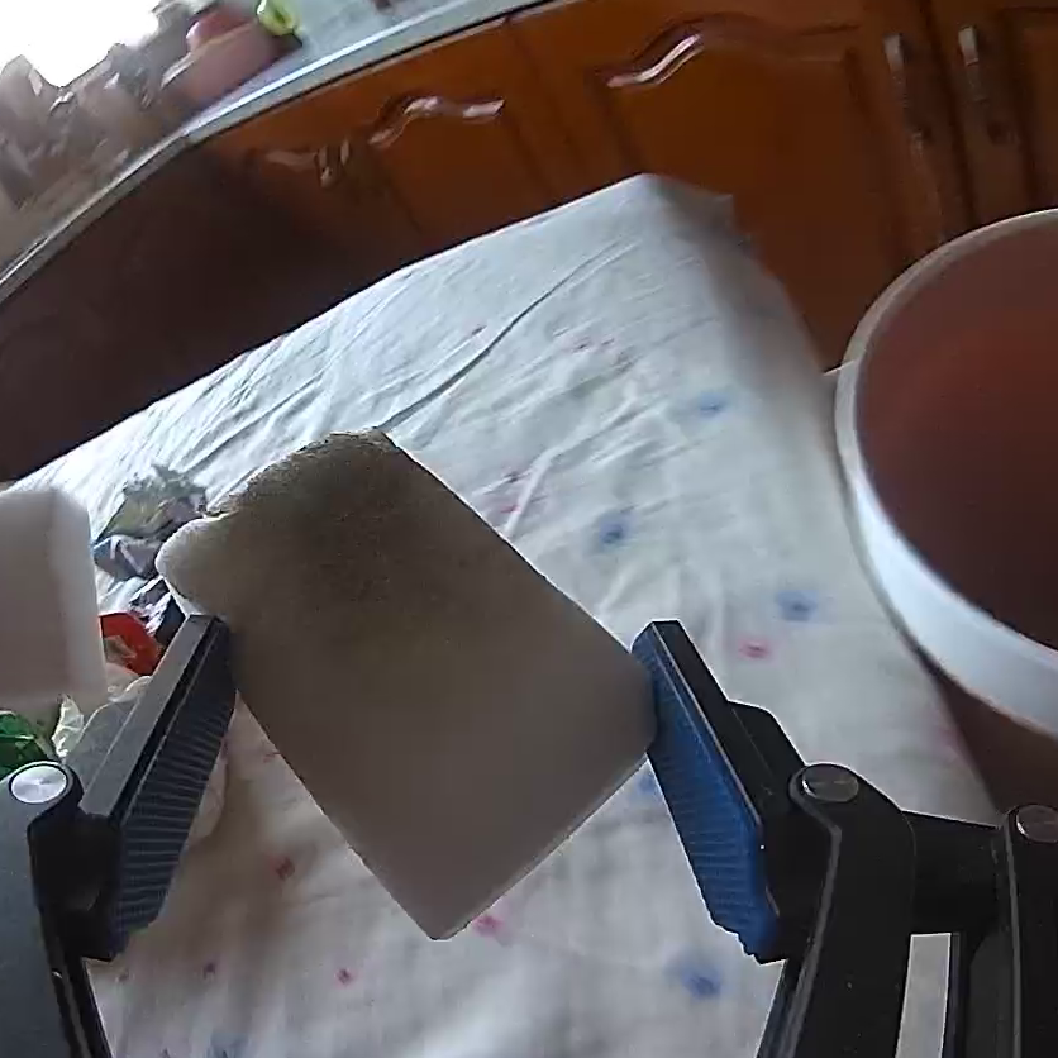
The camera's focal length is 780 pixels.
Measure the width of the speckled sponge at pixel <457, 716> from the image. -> 0.047 meters.
